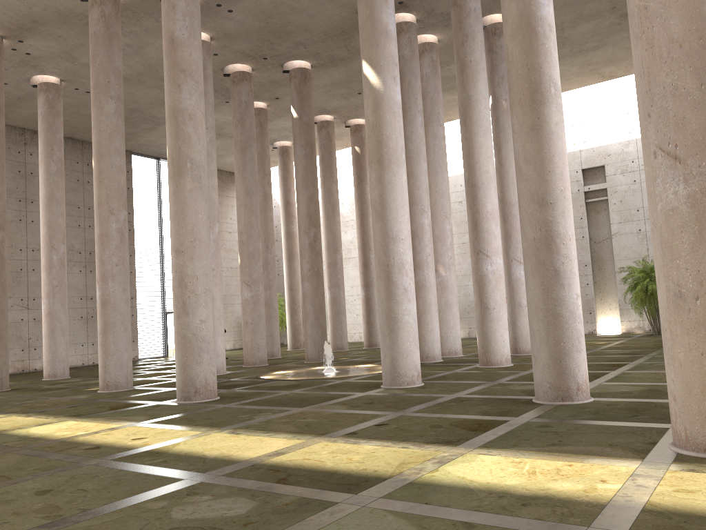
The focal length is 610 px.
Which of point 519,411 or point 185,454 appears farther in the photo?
point 519,411

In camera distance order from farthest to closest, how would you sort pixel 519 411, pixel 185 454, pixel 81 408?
1. pixel 81 408
2. pixel 519 411
3. pixel 185 454

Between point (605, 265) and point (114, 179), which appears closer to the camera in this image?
point (114, 179)

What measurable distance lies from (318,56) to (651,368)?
1468cm

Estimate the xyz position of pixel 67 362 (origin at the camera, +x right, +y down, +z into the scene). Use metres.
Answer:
(-9.77, 3.34, 20.90)

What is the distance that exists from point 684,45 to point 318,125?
22.7 metres

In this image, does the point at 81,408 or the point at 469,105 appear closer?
the point at 81,408

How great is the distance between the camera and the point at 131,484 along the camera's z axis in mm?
5896

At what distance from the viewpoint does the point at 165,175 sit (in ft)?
108

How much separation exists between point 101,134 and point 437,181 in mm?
10051

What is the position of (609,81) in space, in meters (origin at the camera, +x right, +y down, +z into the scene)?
(11.33, -8.07, 26.97)

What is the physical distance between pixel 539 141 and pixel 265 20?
12.0 m

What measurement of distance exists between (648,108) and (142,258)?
2864cm

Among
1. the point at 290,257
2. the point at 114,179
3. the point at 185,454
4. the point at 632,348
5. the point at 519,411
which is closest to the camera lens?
the point at 185,454

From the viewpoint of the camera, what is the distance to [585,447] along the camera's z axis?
620 centimetres

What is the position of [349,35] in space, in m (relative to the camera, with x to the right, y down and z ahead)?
(-0.12, -7.41, 19.77)

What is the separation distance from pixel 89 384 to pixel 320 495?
14.5 meters

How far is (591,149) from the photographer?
2714cm

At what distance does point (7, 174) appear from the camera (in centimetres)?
2579

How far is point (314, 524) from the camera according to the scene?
439 centimetres

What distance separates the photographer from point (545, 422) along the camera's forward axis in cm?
763

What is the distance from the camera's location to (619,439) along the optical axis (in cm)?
647

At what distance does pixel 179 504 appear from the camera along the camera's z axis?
5.11m
